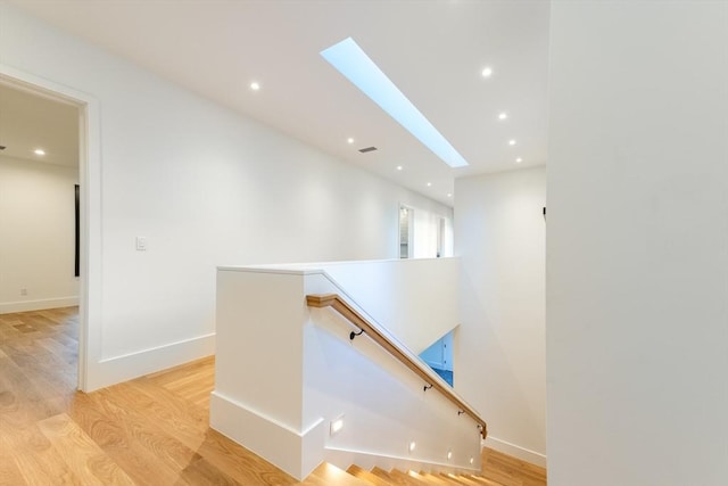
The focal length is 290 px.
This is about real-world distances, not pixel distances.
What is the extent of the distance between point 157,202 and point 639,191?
3254mm

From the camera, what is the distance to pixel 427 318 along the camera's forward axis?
4301 millimetres

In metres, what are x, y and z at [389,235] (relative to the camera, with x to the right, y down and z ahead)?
(0.60, -0.19, 6.66)

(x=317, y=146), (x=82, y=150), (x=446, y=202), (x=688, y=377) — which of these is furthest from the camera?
(x=446, y=202)

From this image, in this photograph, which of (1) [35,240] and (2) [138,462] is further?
(1) [35,240]

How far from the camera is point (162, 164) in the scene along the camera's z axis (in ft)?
8.75

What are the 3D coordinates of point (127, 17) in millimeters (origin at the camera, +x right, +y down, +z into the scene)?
(-1667, -1590, 2016)

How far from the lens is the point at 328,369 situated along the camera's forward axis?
5.20 feet

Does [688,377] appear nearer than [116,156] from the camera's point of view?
Yes

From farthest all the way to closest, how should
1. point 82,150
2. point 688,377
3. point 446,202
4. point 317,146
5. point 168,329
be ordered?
point 446,202
point 317,146
point 168,329
point 82,150
point 688,377

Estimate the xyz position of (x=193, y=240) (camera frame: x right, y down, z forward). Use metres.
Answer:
(-1.75, -0.02, 2.94)

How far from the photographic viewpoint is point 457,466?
11.3ft

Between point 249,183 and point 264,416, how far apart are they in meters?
2.69

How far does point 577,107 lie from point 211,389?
2862 mm

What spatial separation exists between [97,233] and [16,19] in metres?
1.49

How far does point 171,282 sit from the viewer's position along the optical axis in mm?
2738

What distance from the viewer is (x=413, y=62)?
2.38 meters

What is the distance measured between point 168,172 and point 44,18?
122cm

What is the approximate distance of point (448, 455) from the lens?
3250mm

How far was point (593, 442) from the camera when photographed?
0.85m

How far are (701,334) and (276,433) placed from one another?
1686mm

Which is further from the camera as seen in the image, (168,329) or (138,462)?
(168,329)

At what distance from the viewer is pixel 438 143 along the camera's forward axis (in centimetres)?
480
